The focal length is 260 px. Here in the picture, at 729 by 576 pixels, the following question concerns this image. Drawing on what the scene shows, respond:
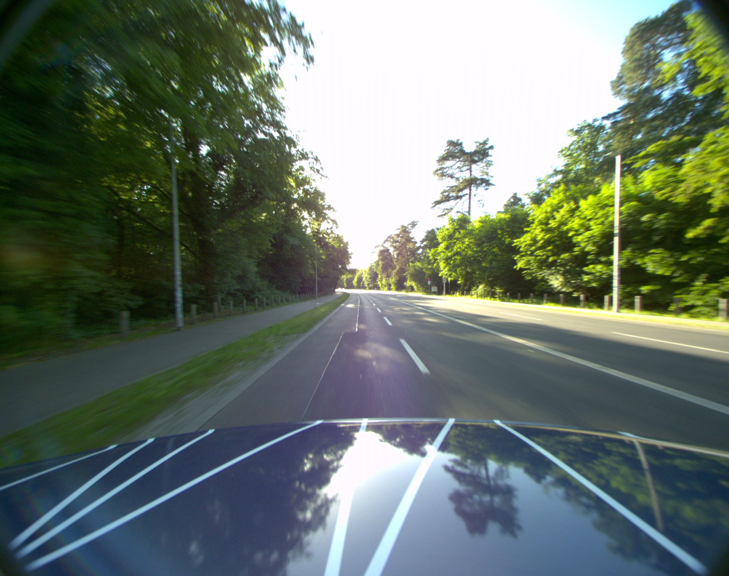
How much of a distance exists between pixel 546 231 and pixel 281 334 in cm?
2056

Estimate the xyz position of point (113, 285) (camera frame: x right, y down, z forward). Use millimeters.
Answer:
(-10633, -231, 10792)

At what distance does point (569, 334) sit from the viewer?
814cm

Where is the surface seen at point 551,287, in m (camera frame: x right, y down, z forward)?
(14.78, -0.28, 20.39)

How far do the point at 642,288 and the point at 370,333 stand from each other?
1729 centimetres

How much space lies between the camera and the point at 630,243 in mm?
16233

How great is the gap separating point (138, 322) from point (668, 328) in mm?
21848

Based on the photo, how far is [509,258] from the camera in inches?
1148

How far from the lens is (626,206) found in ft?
48.8

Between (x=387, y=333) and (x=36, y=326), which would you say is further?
(x=387, y=333)

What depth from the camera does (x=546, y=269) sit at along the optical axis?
65.2 ft

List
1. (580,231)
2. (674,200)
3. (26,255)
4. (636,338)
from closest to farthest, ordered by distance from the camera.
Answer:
(26,255) → (636,338) → (674,200) → (580,231)

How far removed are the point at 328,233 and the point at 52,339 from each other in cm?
3982

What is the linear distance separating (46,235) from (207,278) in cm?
1001

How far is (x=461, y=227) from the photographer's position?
109 feet

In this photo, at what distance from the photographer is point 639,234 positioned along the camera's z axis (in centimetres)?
1395

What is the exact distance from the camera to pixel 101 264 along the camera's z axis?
6.90m

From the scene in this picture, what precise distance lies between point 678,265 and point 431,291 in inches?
1906

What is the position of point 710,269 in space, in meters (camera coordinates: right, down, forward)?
(15.32, -0.94, 11.37)

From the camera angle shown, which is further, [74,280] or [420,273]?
[420,273]

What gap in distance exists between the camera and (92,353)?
22.6ft

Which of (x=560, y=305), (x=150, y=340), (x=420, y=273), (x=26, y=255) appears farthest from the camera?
(x=420, y=273)

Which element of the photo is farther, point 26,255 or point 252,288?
point 252,288
